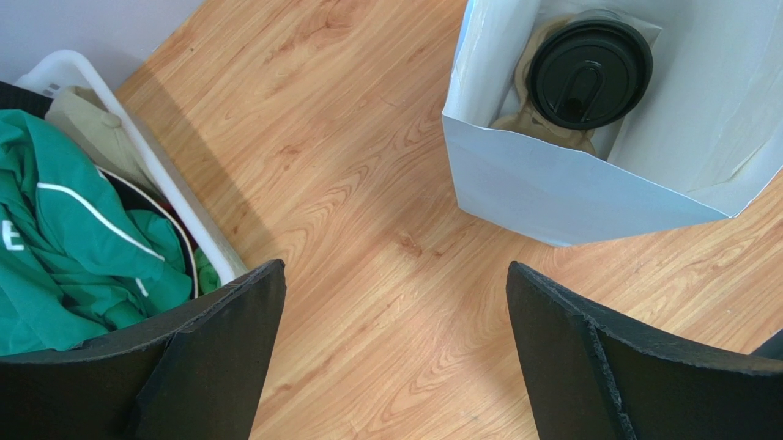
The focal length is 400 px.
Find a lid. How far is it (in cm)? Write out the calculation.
Pixel: (591, 65)
Edge pixels: (557, 31), (622, 115)
Size in the image = sqrt((622 - 557)^2 + (115 - 31)^2) = 106 px
Physical size ≈ 8.4 cm
Distance = focal length * physical size / size in the image = 400 * 8.4 / 106 = 31.7 cm
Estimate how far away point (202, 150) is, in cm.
49.1
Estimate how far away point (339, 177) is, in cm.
45.3
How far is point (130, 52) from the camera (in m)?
0.499
